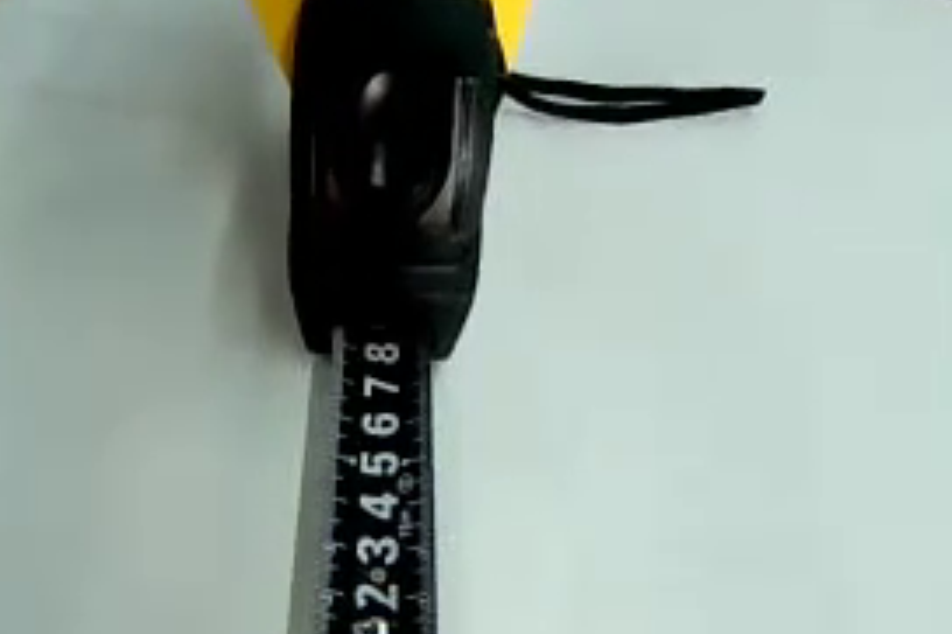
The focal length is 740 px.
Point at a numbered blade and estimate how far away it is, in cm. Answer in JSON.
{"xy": [376, 600], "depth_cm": 13.4}
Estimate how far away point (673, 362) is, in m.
0.193
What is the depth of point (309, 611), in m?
0.145
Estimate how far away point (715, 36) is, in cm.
32.8
